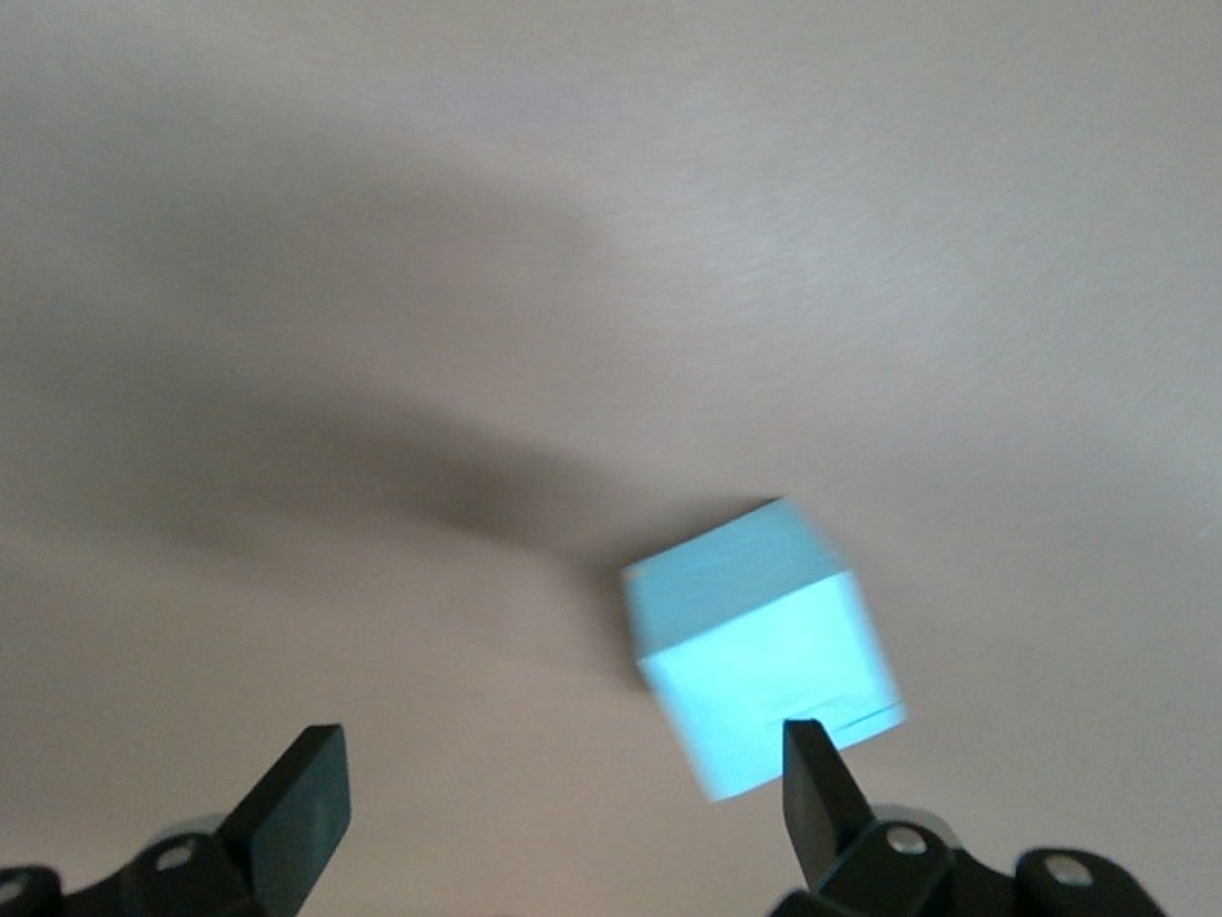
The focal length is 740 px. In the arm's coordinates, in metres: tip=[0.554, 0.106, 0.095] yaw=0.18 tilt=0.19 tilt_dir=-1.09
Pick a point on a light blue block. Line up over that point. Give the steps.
Light blue block: pixel (764, 640)
Where the gripper would land: (565, 547)
Error right in the image ≈ 0.057 m
Error up in the image ≈ -0.007 m
Image right, in the arm's axes = (cos(yaw), sin(yaw)) = (cos(0.18), sin(0.18)) = (0.984, 0.179)
Image up, in the arm's axes = (-sin(yaw), cos(yaw)) = (-0.179, 0.984)
Move = error right · image right + error up · image up = 0.057 · (0.984, 0.179) + (-0.007) · (-0.179, 0.984) = (0.057, 0.003) m
Goal = tip + move = (0.554, 0.106) + (0.057, 0.003) = (0.611, 0.109) m
Distance to move = √(0.057² + 0.003²) = 0.057 m
Lined up before moving (within 0.02 m)? 0.057 ≥ 0.02, so no
